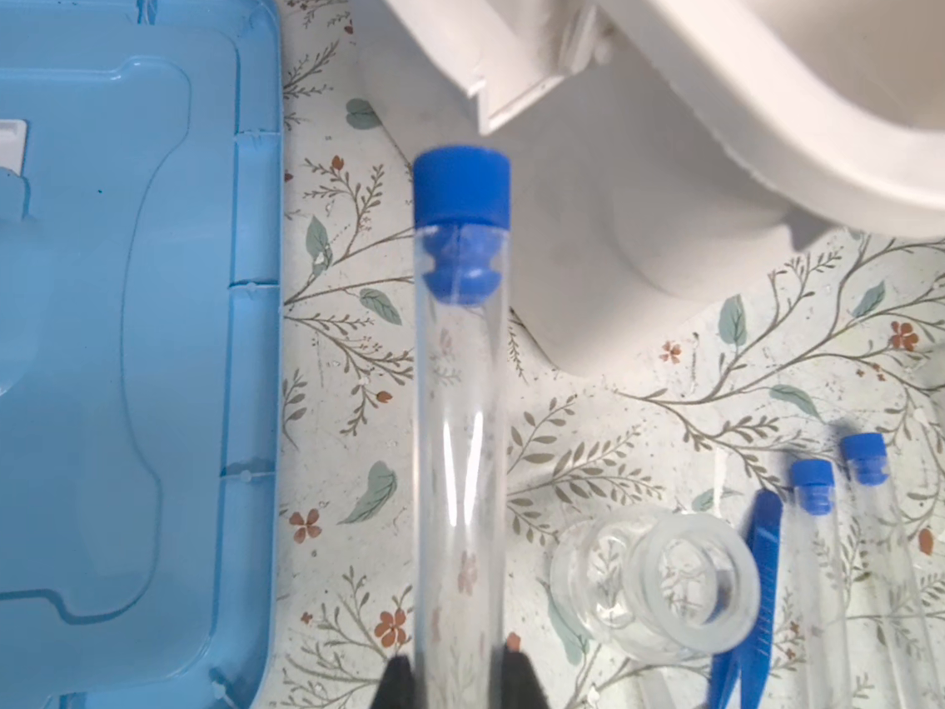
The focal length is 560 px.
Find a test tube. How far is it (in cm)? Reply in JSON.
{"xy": [462, 176], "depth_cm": 8.2}
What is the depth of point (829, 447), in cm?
25.9
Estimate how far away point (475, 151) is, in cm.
8.3
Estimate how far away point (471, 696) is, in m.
0.083
